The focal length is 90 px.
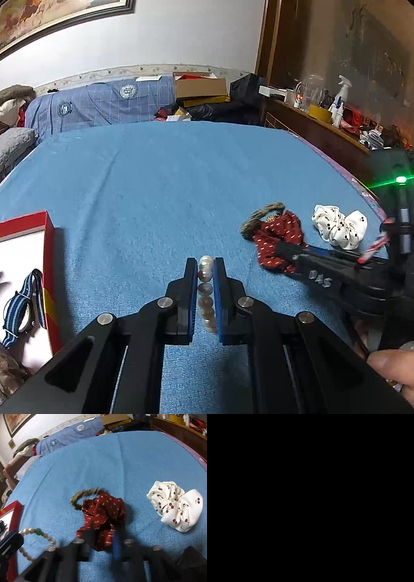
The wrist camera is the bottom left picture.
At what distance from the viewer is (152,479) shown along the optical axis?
0.549 feet

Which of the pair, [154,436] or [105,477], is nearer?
[105,477]

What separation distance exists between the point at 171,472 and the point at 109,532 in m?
0.190

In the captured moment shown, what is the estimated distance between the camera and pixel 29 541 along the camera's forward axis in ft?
0.452

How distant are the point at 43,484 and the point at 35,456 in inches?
68.02

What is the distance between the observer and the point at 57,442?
1284 millimetres

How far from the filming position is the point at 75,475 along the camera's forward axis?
234 mm

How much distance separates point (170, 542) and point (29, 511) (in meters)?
0.314

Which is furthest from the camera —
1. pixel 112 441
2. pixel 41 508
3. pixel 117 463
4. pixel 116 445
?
pixel 112 441

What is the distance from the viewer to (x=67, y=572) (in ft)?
0.135

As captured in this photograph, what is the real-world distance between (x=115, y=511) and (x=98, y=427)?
1466 mm

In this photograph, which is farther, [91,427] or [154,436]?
[91,427]

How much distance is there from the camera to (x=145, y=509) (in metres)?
0.134

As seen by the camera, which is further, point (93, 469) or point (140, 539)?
point (93, 469)

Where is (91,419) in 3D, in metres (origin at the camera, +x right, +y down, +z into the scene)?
(-0.189, -1.266, 1.093)

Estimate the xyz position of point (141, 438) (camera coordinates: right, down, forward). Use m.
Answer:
(0.160, -0.252, 0.313)

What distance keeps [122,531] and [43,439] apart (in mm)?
2137

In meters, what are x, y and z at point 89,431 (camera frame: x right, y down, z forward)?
(-0.212, -1.020, 1.158)

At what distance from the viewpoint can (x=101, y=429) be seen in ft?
3.673

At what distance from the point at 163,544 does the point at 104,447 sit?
33.7 cm

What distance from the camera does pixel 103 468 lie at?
22.5cm

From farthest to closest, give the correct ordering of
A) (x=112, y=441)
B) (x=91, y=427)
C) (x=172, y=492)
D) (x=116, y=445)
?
(x=91, y=427), (x=112, y=441), (x=116, y=445), (x=172, y=492)

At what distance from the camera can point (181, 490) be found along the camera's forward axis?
0.327 ft
